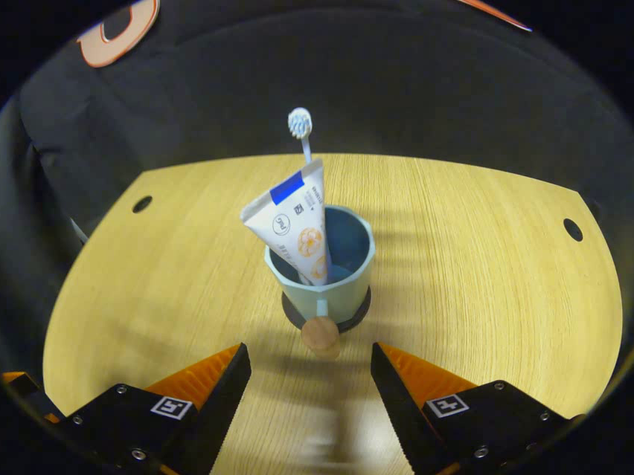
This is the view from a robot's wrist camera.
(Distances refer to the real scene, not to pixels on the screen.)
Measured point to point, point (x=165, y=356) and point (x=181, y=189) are 14.0 in apart.
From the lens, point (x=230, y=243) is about 12.0 in away.
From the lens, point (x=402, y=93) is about 9.6 in away.
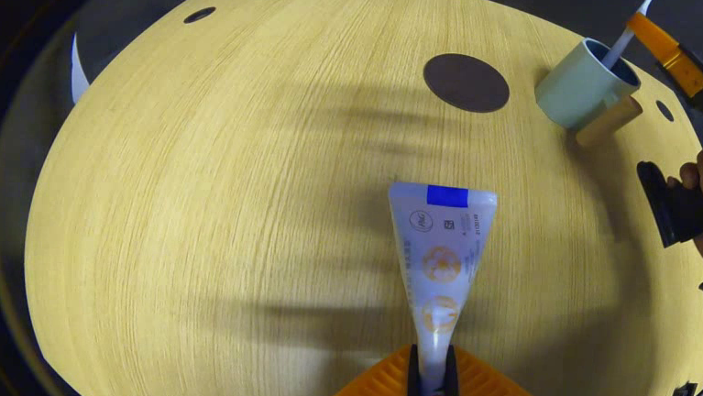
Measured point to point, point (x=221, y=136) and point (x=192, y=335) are 7.6 in apart.
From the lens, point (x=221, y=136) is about 10.0 in away.
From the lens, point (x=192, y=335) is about 7.2 in away.
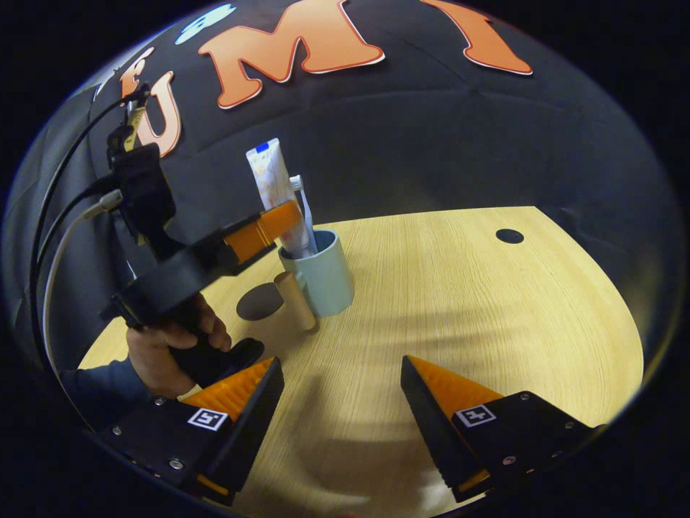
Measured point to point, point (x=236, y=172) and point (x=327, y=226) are 10.9 in apart.
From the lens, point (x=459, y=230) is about 15.0 in away.
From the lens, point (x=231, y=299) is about 14.8 in away.
